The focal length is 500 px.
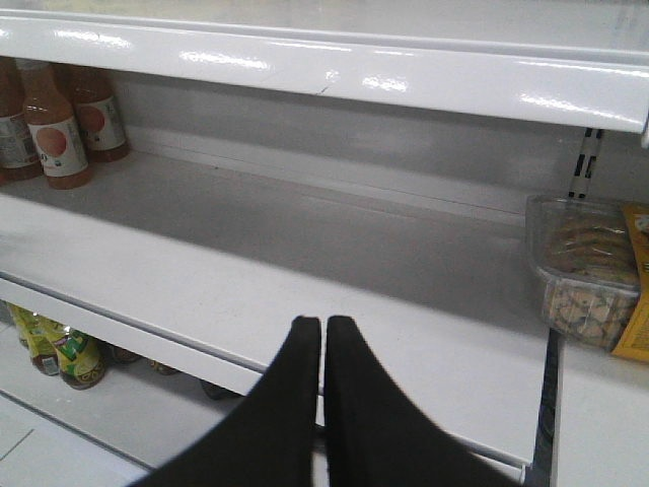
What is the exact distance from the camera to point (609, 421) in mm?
410

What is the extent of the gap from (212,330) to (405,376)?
0.197m

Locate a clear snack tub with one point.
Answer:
(587, 279)

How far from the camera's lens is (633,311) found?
417mm

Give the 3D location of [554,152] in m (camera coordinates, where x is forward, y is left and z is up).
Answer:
(0.590, -0.262, 0.087)

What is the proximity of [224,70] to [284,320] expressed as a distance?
0.289 metres

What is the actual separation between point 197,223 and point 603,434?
52.1cm

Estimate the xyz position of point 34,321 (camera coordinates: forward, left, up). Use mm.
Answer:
(798, 465, -148)

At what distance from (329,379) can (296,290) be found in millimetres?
462

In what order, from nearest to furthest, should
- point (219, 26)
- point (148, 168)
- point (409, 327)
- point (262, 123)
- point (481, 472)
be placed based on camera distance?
1. point (481, 472)
2. point (219, 26)
3. point (409, 327)
4. point (262, 123)
5. point (148, 168)

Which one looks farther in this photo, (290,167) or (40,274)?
(290,167)

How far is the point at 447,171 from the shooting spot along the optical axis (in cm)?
66.2

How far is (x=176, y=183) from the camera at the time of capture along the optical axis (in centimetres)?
79.6

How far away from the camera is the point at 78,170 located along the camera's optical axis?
78.4 cm

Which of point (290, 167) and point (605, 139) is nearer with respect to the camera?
point (605, 139)

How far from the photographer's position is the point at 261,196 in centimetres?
75.2

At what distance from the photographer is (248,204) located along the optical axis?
2.403 feet

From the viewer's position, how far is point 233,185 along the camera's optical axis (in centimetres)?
78.4
